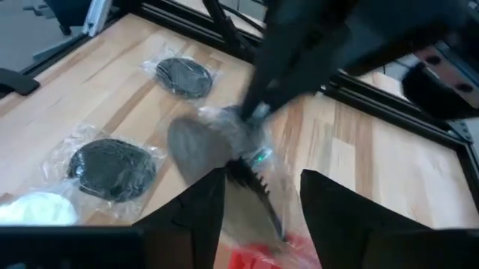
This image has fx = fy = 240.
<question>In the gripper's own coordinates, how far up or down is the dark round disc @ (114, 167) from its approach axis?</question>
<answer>0.081m down</answer>
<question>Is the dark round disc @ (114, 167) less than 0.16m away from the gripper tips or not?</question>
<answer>no</answer>
